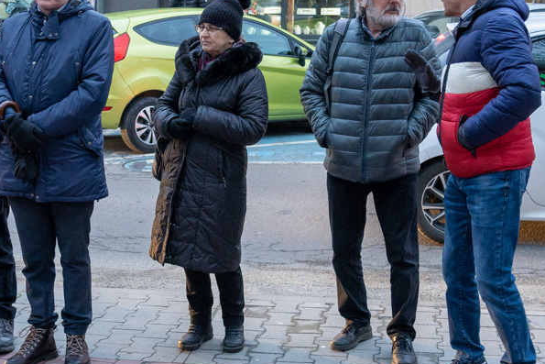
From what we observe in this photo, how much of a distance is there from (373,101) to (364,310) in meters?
1.15

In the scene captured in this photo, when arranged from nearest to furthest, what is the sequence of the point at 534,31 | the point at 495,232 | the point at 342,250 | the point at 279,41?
the point at 495,232 < the point at 342,250 < the point at 534,31 < the point at 279,41

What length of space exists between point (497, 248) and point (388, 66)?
102 centimetres

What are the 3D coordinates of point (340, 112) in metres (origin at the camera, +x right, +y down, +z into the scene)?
(0.34, -0.35, 4.25)

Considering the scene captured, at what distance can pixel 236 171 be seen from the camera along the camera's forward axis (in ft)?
14.2

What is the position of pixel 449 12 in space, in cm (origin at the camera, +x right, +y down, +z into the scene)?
(80, -77, 389)

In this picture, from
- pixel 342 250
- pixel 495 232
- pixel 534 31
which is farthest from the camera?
pixel 534 31

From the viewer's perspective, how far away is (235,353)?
447 centimetres

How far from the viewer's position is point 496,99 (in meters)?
3.59

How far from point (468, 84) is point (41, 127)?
6.47 ft

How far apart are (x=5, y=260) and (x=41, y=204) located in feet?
1.76

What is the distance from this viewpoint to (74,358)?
13.7ft

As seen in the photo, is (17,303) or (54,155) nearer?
(54,155)

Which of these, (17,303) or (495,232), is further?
(17,303)

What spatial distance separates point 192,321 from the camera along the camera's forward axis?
179 inches

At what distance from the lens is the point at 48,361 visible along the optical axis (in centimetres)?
434

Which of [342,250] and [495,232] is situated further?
[342,250]

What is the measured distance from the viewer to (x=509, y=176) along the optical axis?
375 centimetres

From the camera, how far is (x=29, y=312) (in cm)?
505

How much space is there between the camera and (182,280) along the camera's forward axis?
5.82 meters

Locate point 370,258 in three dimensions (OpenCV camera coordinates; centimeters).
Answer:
(72, 56, 636)

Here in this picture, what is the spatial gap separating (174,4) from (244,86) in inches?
397

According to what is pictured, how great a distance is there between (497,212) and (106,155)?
22.3 ft
